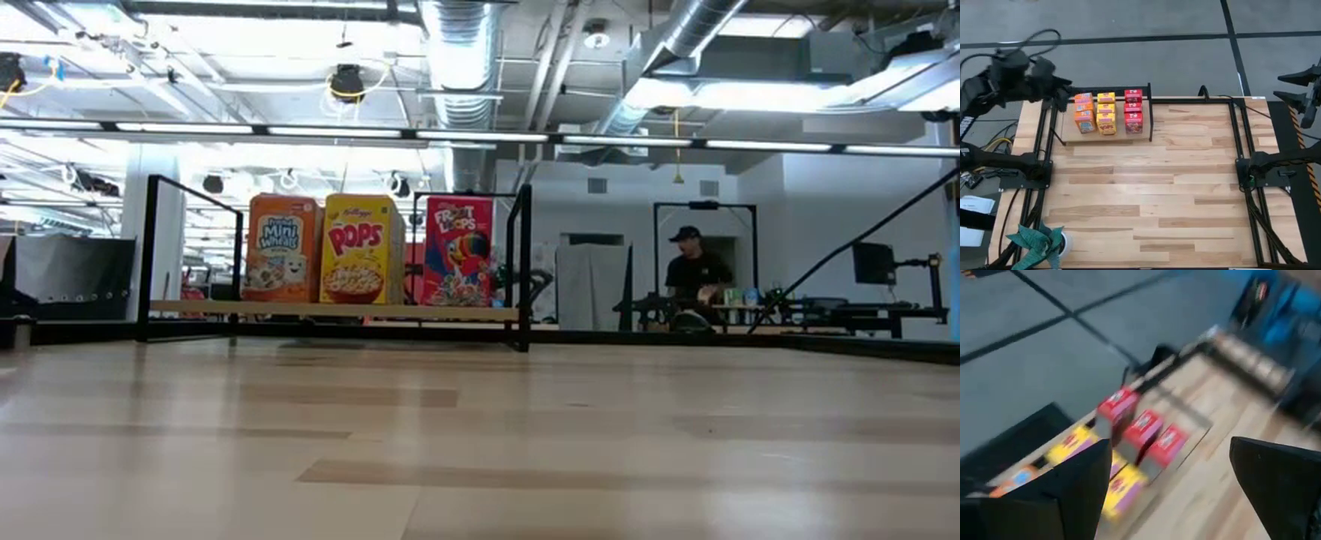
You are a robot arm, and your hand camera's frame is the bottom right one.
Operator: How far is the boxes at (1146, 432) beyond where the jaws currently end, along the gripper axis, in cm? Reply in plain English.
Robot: Ignoring sideways offset, the boxes at (1146, 432) is ahead of the fingertips along the tool axis by 27.3 centimeters.
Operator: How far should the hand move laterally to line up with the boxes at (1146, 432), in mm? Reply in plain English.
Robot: The lateral shift required before the jaws line up with the boxes at (1146, 432) is 14 millimeters left.
